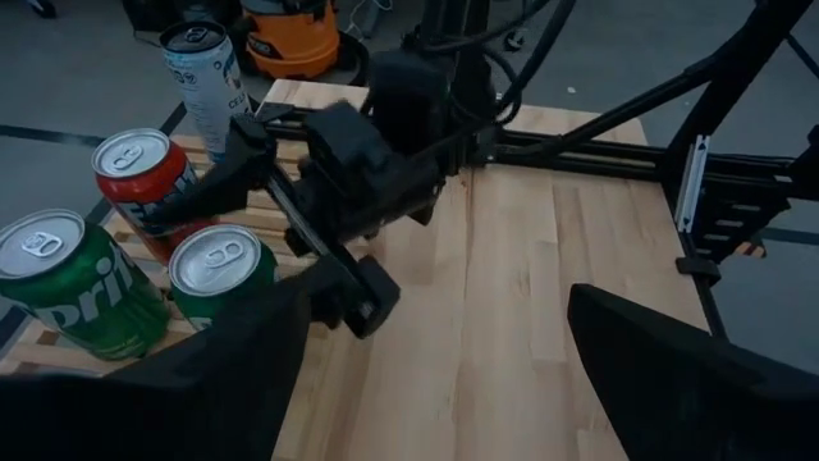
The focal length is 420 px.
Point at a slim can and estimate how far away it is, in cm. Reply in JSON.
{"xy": [200, 58], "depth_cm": 34.4}
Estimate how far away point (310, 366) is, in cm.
50.2
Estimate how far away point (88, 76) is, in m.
2.34
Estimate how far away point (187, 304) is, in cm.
24.3
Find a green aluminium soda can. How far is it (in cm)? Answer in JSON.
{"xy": [72, 279], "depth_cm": 25.3}
